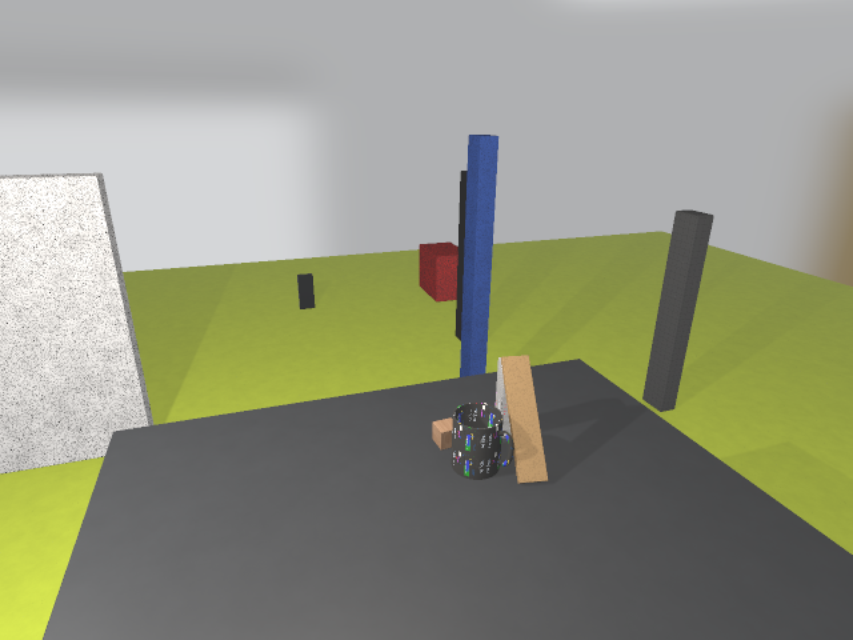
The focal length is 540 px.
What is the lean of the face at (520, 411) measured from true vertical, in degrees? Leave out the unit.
42
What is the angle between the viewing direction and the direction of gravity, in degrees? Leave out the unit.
68
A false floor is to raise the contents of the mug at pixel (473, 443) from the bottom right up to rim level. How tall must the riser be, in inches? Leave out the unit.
4.0
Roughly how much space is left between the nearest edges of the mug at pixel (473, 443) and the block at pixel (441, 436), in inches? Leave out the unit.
0.8
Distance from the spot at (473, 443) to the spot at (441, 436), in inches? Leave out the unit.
4.5
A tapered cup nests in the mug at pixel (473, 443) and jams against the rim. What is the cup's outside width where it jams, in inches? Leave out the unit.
3.4
